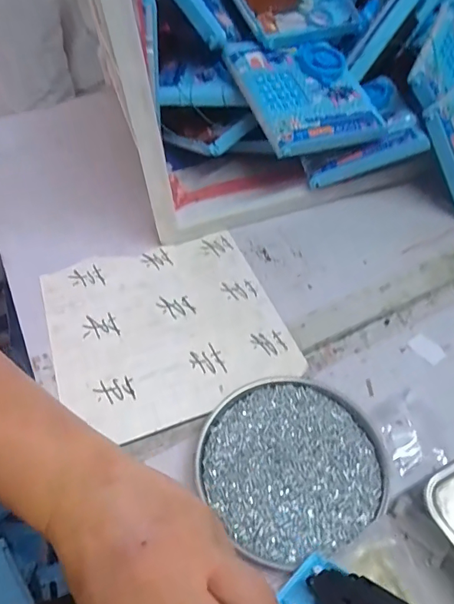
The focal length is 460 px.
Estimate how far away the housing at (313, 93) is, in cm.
49.8
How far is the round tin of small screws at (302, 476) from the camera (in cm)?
34.5
